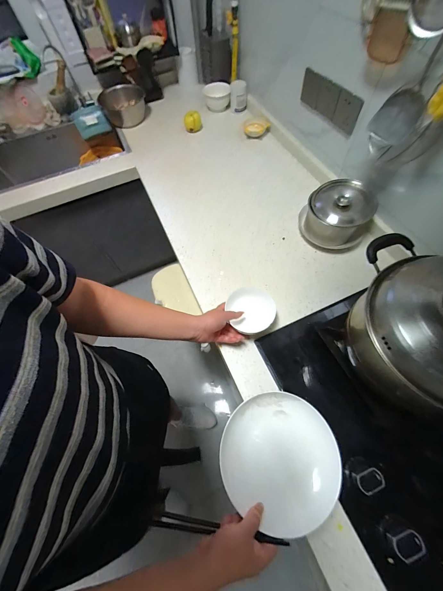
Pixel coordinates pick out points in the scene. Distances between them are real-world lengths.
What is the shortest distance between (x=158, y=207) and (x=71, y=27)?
82.7cm

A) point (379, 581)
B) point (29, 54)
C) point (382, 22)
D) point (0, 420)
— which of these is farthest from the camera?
point (29, 54)

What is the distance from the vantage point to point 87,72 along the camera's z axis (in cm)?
106.0

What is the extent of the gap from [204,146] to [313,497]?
114.5 centimetres

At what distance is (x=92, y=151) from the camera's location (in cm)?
118.6

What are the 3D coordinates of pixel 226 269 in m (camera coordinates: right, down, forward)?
(0.015, -0.077, 0.730)

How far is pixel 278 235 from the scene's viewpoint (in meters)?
0.774

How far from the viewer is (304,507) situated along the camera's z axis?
391 millimetres

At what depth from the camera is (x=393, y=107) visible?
1.695 ft

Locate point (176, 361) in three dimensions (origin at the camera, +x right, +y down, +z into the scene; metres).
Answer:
(-0.254, 0.372, 1.363)

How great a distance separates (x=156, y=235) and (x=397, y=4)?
101.1 centimetres

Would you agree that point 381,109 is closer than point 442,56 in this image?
No

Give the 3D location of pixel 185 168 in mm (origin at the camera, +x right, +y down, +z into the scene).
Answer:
(-152, -532, 1011)

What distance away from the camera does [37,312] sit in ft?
0.833

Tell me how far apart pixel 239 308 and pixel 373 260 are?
31.6 cm

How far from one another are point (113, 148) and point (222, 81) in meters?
0.575

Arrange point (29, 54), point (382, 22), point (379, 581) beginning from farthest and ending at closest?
point (29, 54) > point (382, 22) > point (379, 581)

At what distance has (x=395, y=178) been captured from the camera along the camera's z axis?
0.634 meters

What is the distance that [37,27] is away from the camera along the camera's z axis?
0.969 m

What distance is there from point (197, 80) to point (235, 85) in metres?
0.295

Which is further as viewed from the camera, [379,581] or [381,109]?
[381,109]

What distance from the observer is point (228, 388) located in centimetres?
129.9

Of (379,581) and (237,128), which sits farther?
(237,128)
